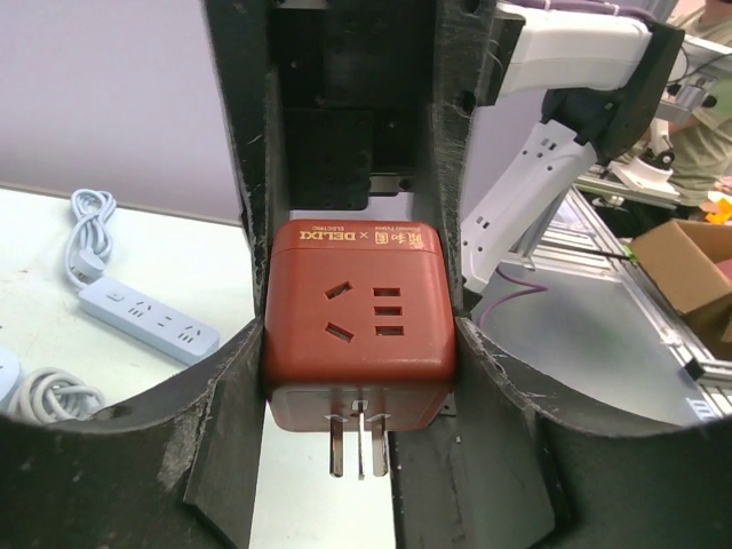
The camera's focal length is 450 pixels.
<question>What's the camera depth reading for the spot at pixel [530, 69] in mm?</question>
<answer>326 mm</answer>
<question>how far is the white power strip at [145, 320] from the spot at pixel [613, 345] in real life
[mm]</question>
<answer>699 mm</answer>
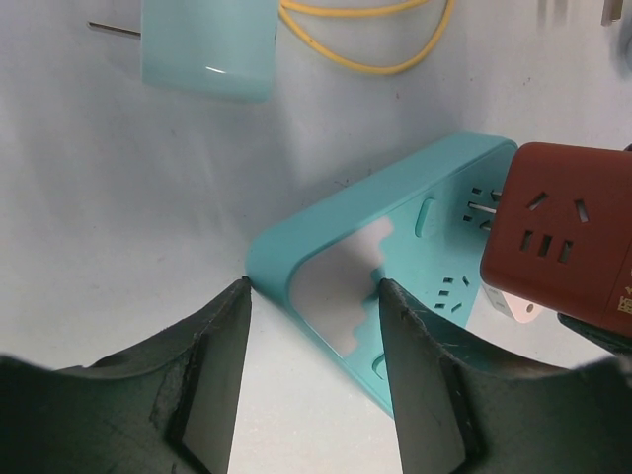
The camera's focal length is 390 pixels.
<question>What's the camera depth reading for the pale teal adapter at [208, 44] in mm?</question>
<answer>122 mm</answer>
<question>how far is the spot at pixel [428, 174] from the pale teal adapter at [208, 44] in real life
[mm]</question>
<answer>94 mm</answer>
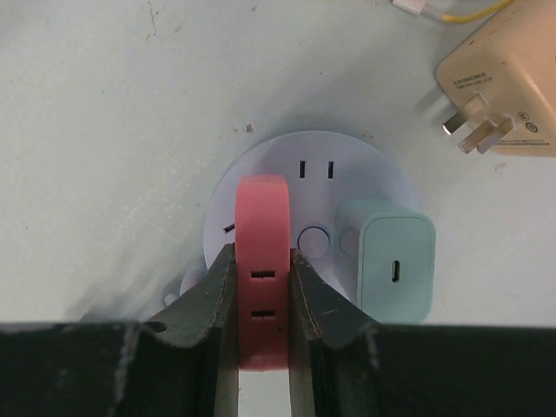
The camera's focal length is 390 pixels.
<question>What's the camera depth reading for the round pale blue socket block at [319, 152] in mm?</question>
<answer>174 mm</answer>
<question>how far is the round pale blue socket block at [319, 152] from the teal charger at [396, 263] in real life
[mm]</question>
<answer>61 mm</answer>
